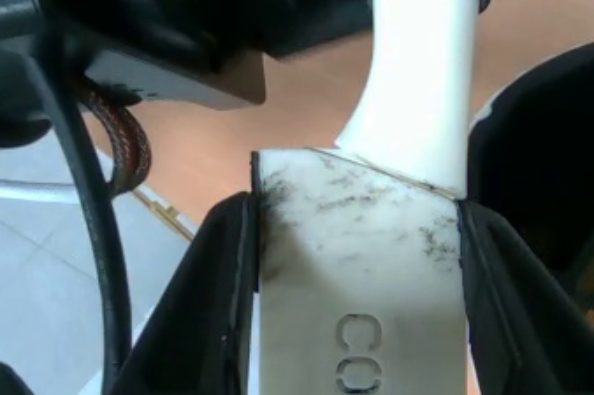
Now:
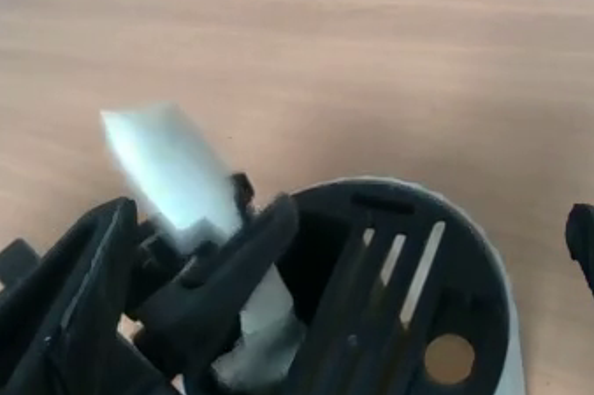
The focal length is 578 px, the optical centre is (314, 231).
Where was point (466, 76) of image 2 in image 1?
out of view
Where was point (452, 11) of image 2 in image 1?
out of view
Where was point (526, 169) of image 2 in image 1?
out of view
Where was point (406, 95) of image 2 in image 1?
out of view
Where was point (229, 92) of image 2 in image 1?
out of view
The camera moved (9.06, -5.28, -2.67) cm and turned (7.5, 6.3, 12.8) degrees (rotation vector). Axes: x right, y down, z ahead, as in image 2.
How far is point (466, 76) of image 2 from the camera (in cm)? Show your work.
Same point in image 1: out of view, so can't triangulate
Estimated depth ≈ 57.1 cm
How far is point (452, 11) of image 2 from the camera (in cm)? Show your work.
Same point in image 1: out of view, so can't triangulate
Estimated depth ≈ 61.2 cm
